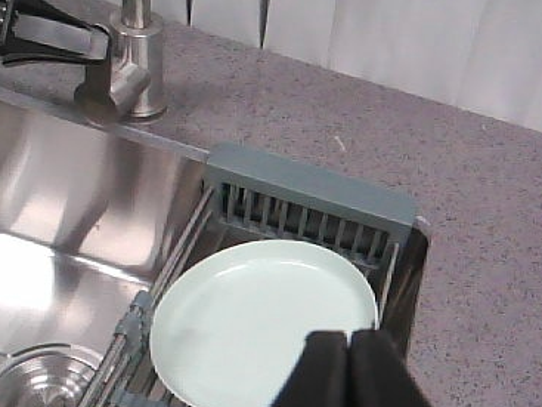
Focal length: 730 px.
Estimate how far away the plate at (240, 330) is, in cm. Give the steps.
Actual span ≈ 17.8 cm
Edges: (168, 389), (336, 253)
Span in the image = sqrt((336 - 168)^2 + (389 - 253)^2) = 216 px
Distance from the camera = focal length * actual span / span in the image = 730 * 17.8 / 216 = 60.2 cm
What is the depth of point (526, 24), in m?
0.692
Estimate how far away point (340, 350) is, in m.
0.107
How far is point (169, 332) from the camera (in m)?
0.593
